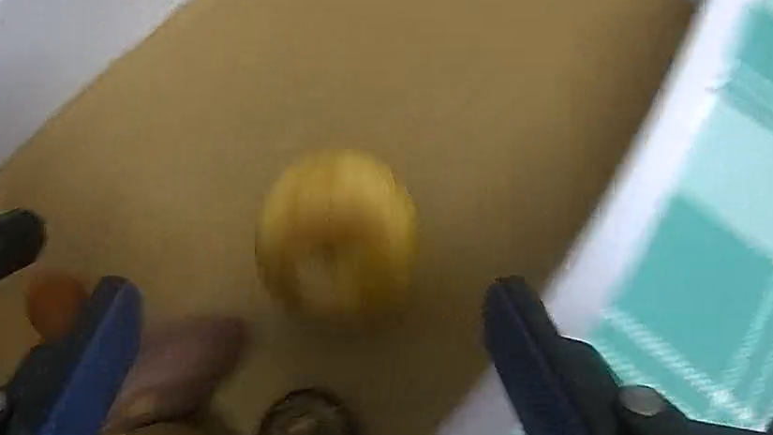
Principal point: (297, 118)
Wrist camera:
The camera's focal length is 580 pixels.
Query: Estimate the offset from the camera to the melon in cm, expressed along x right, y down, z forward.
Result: [1.0, 3.6, 20.4]
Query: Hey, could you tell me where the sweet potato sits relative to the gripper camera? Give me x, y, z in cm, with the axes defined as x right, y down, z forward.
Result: [-4.7, 8.9, 21.0]
